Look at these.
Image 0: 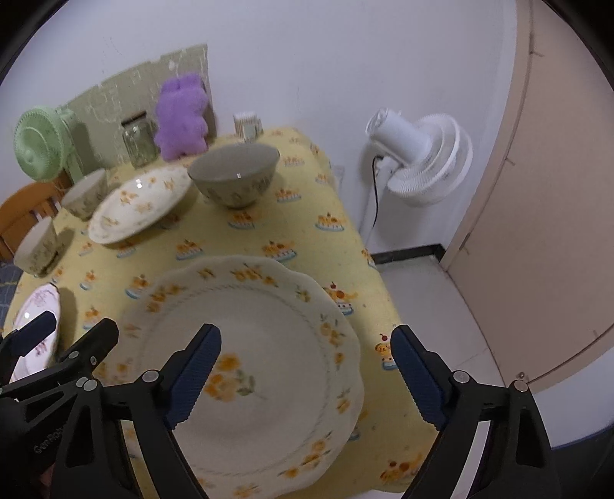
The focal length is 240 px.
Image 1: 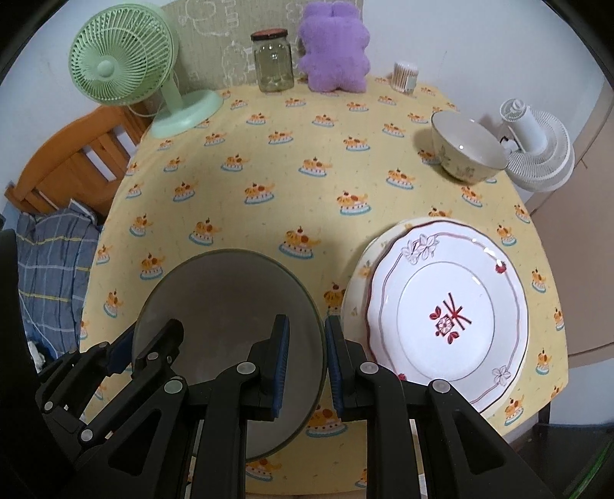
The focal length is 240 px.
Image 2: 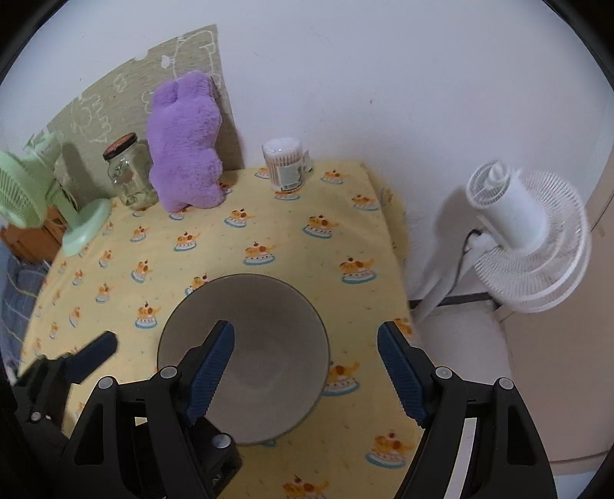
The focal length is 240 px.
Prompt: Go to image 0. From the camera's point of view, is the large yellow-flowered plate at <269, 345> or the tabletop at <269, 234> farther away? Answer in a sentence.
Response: The tabletop is farther.

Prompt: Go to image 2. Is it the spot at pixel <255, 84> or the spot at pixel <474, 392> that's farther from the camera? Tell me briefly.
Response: Farther: the spot at pixel <255, 84>

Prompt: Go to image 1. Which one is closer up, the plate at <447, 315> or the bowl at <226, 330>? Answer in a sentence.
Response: The bowl is in front.

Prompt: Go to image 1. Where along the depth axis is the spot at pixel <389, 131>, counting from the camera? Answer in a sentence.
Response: The spot at pixel <389, 131> sits about 32.8 centimetres away.

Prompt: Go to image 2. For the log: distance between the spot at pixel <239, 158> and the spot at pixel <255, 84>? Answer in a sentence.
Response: The distance is about 14.6 centimetres.

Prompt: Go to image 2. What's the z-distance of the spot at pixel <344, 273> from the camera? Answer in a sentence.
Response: It's about 25.8 centimetres away.

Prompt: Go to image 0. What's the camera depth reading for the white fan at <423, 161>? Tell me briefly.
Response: Approximately 49.3 centimetres.

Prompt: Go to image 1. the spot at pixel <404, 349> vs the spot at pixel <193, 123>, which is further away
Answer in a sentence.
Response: The more distant is the spot at pixel <193, 123>.

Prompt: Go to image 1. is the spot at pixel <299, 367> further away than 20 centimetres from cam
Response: No.

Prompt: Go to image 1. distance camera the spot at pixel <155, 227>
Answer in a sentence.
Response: Its depth is about 27.4 centimetres.

